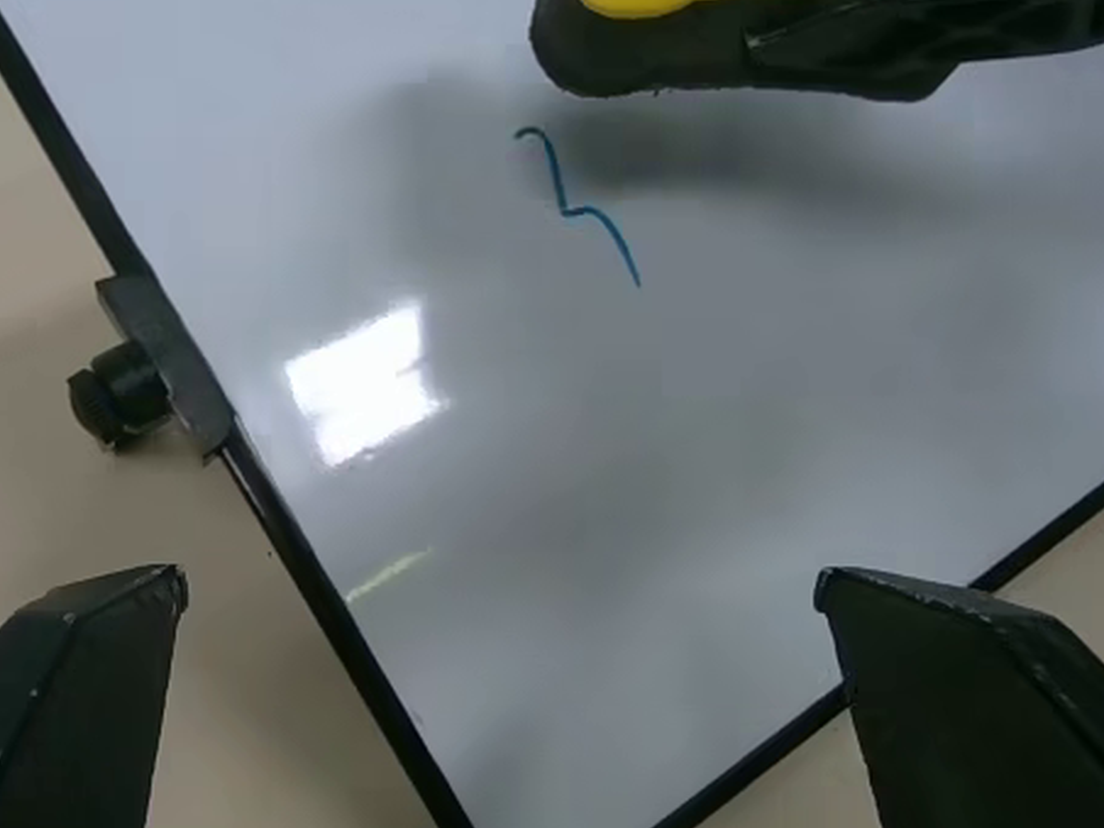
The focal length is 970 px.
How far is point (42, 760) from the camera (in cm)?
6.8
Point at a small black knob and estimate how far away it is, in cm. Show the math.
Pixel: (120, 401)
Opposite edges: (93, 359), (143, 434)
Size in the image = sqrt((143 - 93)^2 + (434 - 359)^2) = 90 px
Actual size: about 1.4 cm
Distance = focal length * actual size / size in the image = 970 * 1.4 / 90 = 15.1 cm
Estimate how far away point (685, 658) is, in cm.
17.4
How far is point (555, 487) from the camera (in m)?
0.17
